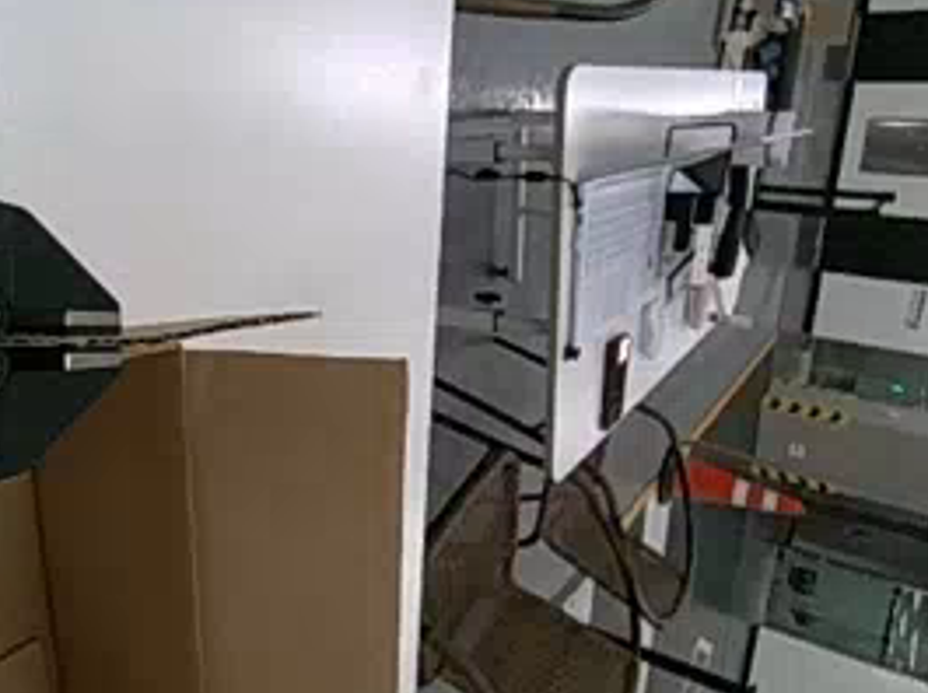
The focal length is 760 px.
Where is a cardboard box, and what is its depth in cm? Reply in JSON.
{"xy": [218, 484], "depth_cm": 27.8}
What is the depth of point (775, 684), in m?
7.987
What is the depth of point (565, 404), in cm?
113.1
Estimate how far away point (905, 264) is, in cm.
734.0
